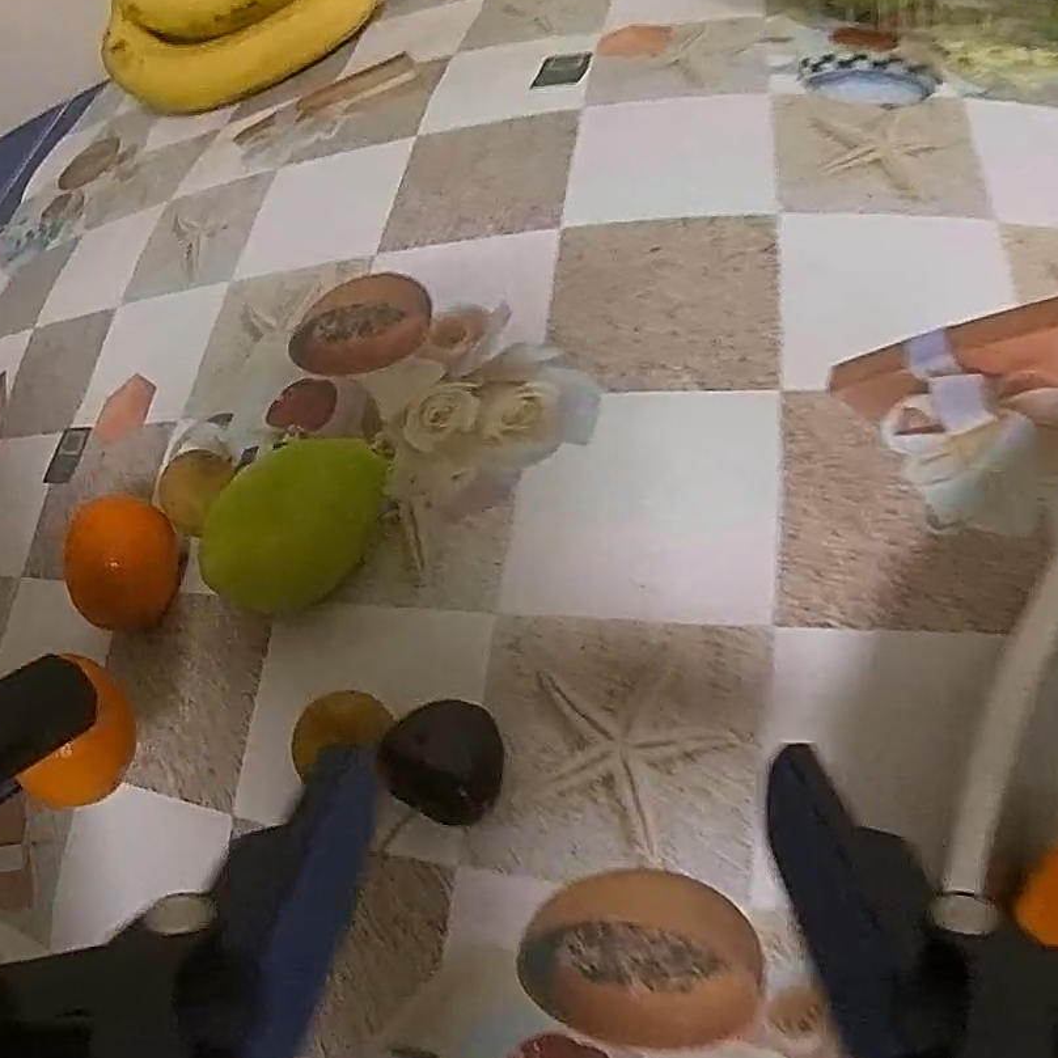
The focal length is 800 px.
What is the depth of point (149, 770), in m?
0.207
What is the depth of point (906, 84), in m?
0.224
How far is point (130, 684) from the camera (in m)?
0.221
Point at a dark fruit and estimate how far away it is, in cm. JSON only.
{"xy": [437, 761], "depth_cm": 16.3}
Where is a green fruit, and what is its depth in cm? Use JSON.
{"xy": [292, 519], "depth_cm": 18.7}
